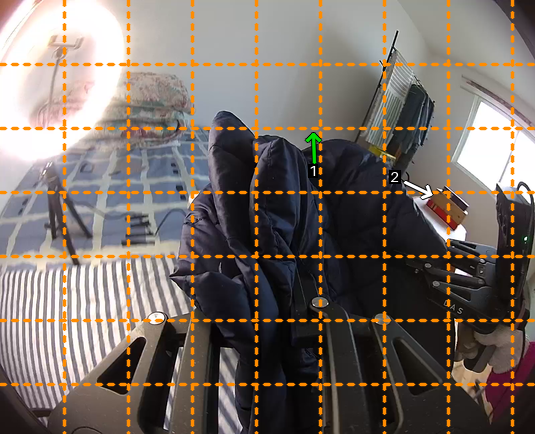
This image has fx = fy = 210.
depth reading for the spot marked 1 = 6 feet
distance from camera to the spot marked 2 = 7 feet
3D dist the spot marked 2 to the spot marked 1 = 6 feet
